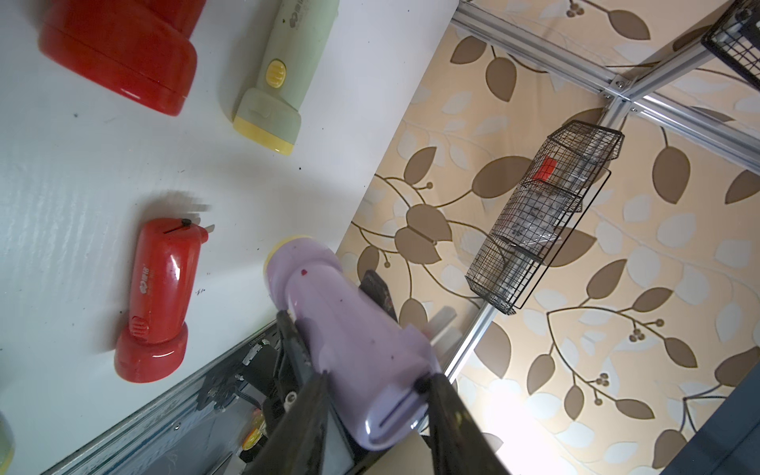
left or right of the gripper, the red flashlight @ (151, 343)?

From what I can see, left.

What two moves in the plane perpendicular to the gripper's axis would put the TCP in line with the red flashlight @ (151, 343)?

The gripper should go 174 mm to the left and 71 mm down.

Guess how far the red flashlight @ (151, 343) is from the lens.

Its depth is about 202 mm.

